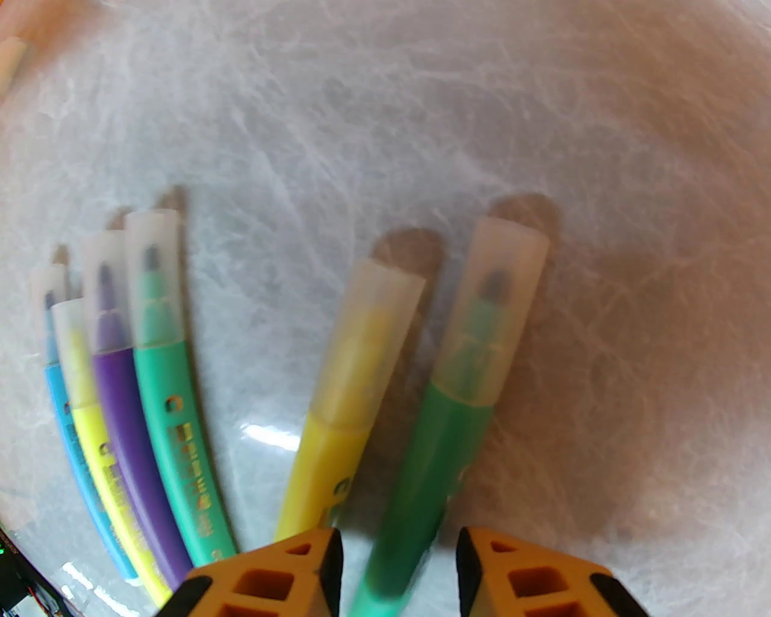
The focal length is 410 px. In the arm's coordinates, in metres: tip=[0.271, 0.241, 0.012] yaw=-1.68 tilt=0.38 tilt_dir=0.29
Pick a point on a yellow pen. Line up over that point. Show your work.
Yellow pen: pixel (325, 464)
Where the gripper would land: (399, 532)
Offset right in the picture ≈ -0.016 m
Offset up in the picture ≈ 0.020 m
Picture right, in the arm's axes = (cos(yaw), sin(yaw)) = (cos(-1.68), sin(-1.68)) = (-0.109, -0.994)
Picture up, in the arm's axes = (-sin(yaw), cos(yaw)) = (0.994, -0.109)
Move = offset right · picture right + offset up · picture up = -0.016 · (-0.109, -0.994) + 0.020 · (0.994, -0.109) = (0.022, 0.014) m
Goal = tip + move = (0.271, 0.241) + (0.022, 0.014) = (0.293, 0.255) m
Length of the move = √(0.022² + 0.014²) = 0.026 m
Lined up already (within 0.02 m)? 0.026 ≥ 0.02, so no
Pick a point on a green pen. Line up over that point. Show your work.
Green pen: pixel (433, 458)
Where the gripper would land: (399, 532)
Offset right in the picture ≈ 0.007 m
Offset up in the picture ≈ 0.024 m
Picture right, in the arm's axes = (cos(yaw), sin(yaw)) = (cos(-1.68), sin(-1.68)) = (-0.109, -0.994)
Picture up, in the arm's axes = (-sin(yaw), cos(yaw)) = (0.994, -0.109)
Move = offset right · picture right + offset up · picture up = 0.007 · (-0.109, -0.994) + 0.024 · (0.994, -0.109) = (0.023, -0.010) m
Goal = tip + move = (0.271, 0.241) + (0.023, -0.010) = (0.294, 0.231) m
Length of the move = √(0.023² + (-0.010)²) = 0.025 m
Lined up already (within 0.02 m)? 0.025 ≥ 0.02, so no
